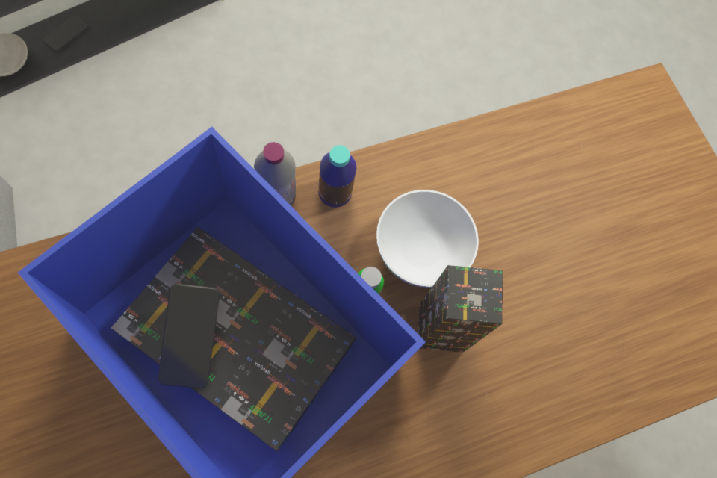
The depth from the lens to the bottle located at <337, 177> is 38.4 inches.
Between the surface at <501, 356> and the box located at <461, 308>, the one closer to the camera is the box located at <461, 308>.
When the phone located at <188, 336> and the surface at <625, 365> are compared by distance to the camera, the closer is the phone located at <188, 336>.
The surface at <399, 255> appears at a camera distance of 41.3 inches.
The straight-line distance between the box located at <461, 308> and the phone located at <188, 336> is 14.8 inches.
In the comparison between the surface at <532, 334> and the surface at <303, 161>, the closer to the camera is the surface at <532, 334>.
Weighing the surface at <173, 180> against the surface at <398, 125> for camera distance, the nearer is the surface at <173, 180>.
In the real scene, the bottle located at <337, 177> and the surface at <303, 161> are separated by 43.4 inches, point to point.
